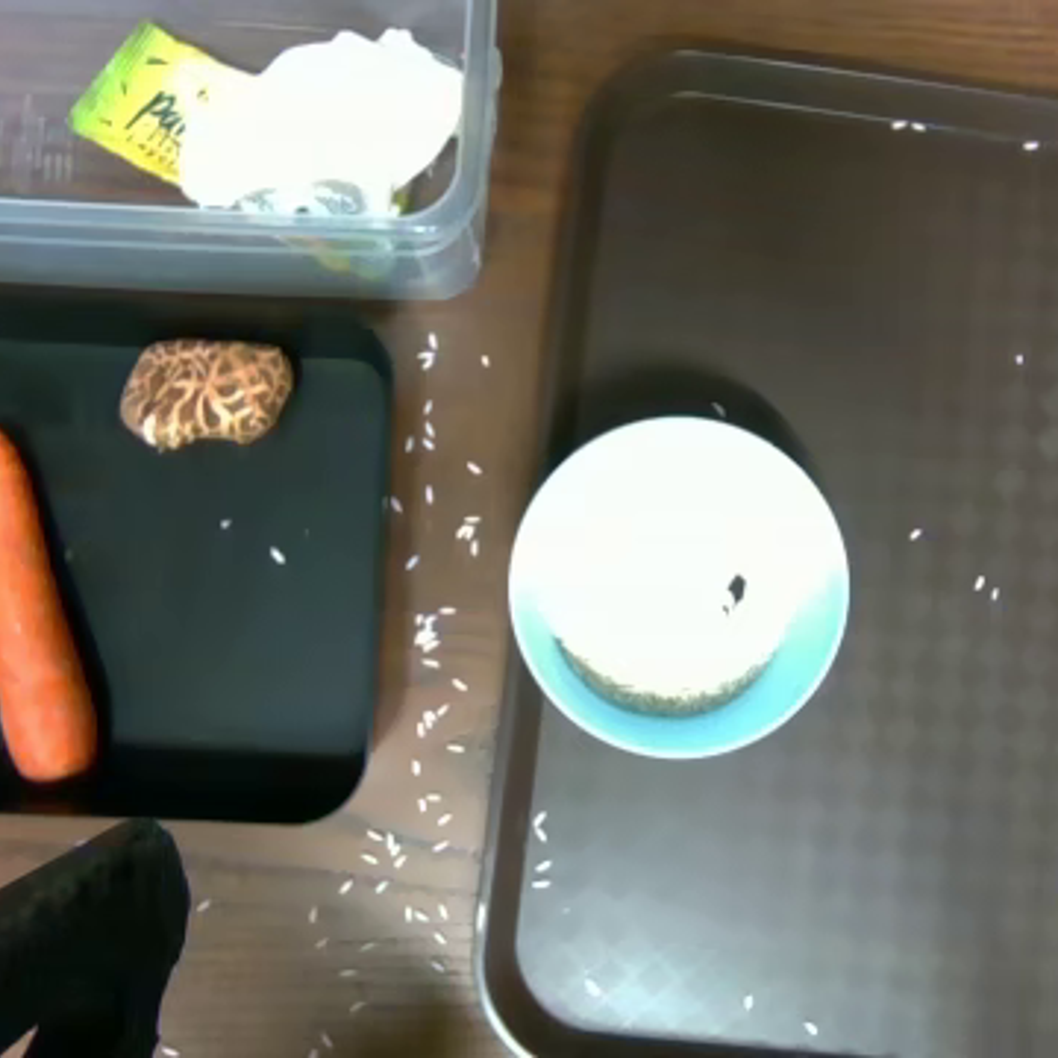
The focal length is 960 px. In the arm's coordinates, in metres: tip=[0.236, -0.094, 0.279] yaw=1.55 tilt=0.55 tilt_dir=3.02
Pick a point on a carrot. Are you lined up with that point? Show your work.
Carrot: at (30, 601)
Going straight down, the gripper lands at: (586, 684)
Error right in the image ≈ -0.207 m
Error up in the image ≈ 0.028 m
Image right, in the arm's axes = (cos(yaw), sin(yaw)) = (cos(1.55), sin(1.55)) = (0.021, 1.000)
Image up, in the arm's axes = (-sin(yaw), cos(yaw)) = (-1.000, 0.021)
Move = error right · image right + error up · image up = -0.207 · (0.021, 1.000) + 0.028 · (-1.000, 0.021) = (-0.032, -0.206) m
New position = tip + move = (0.236, -0.094) + (-0.032, -0.206) = (0.204, -0.300) m
Distance to move = √((-0.032)² + (-0.206)²) = 0.208 m
Lined up (within 0.02 m)? 0.208 ≥ 0.02, so no
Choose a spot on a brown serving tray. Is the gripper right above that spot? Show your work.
Brown serving tray: at (1015, 327)
Going straight down, the gripper lands at: (586, 684)
Error right in the image ≈ 0.176 m
Error up in the image ≈ 0.148 m
Image right, in the arm's axes = (cos(yaw), sin(yaw)) = (cos(1.55), sin(1.55)) = (0.021, 1.000)
Image up, in the arm's axes = (-sin(yaw), cos(yaw)) = (-1.000, 0.021)
Move = error right · image right + error up · image up = 0.176 · (0.021, 1.000) + 0.148 · (-1.000, 0.021) = (-0.144, 0.179) m
New position = tip + move = (0.236, -0.094) + (-0.144, 0.179) = (0.092, 0.085) m
Distance to move = √((-0.144)² + 0.179²) = 0.230 m
Lined up (within 0.02 m)? 0.230 ≥ 0.02, so no
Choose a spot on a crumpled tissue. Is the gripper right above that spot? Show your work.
Crumpled tissue: at (354, 116)
Going straight down, the gripper lands at: (586, 684)
Error right in the image ≈ -0.095 m
Error up in the image ≈ 0.216 m
Image right, in the arm's axes = (cos(yaw), sin(yaw)) = (cos(1.55), sin(1.55)) = (0.021, 1.000)
Image up, in the arm's axes = (-sin(yaw), cos(yaw)) = (-1.000, 0.021)
Move = error right · image right + error up · image up = -0.095 · (0.021, 1.000) + 0.216 · (-1.000, 0.021) = (-0.218, -0.090) m
New position = tip + move = (0.236, -0.094) + (-0.218, -0.090) = (0.018, -0.184) m
Distance to move = √((-0.218)² + (-0.090)²) = 0.236 m
Lined up (within 0.02 m)? 0.236 ≥ 0.02, so no
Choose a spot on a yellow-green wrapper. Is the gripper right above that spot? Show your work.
Yellow-green wrapper: at (142, 98)
Going straight down, the gripper lands at: (586, 684)
Error right in the image ≈ -0.180 m
Error up in the image ≈ 0.225 m
Image right, in the arm's axes = (cos(yaw), sin(yaw)) = (cos(1.55), sin(1.55)) = (0.021, 1.000)
Image up, in the arm's axes = (-sin(yaw), cos(yaw)) = (-1.000, 0.021)
Move = error right · image right + error up · image up = -0.180 · (0.021, 1.000) + 0.225 · (-1.000, 0.021) = (-0.229, -0.175) m
New position = tip + move = (0.236, -0.094) + (-0.229, -0.175) = (0.007, -0.269) m
Distance to move = √((-0.229)² + (-0.175)²) = 0.288 m
Lined up (within 0.02 m)? 0.288 ≥ 0.02, so no
